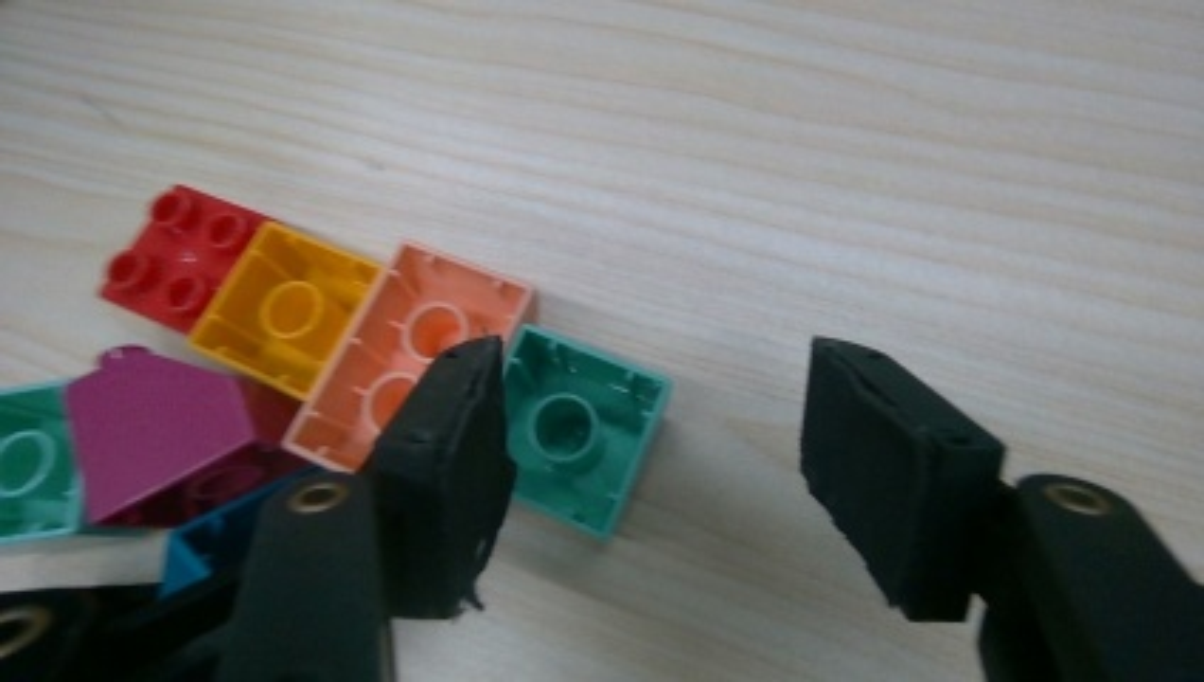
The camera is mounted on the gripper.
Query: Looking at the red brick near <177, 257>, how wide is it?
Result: 3.0 cm
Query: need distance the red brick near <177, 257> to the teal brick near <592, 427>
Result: 10.3 cm
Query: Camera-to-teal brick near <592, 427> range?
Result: 11.9 cm
